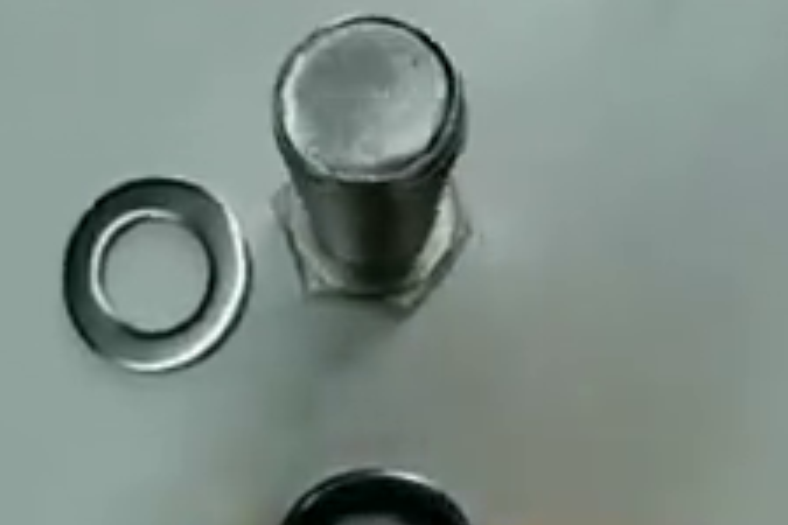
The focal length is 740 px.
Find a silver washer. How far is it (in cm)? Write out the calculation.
Pixel: (190, 208)
Endpoints: (157, 180), (157, 369)
Size in the image = 369 - 180 = 189 px
Real size ≈ 3.6 cm
Distance = focal length · real size / size in the image = 740 · 3.6 / 189 = 14.1 cm
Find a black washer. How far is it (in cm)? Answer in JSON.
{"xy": [369, 491], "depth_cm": 12.5}
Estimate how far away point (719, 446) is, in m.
0.127
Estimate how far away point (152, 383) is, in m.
0.131
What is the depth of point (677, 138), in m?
0.139
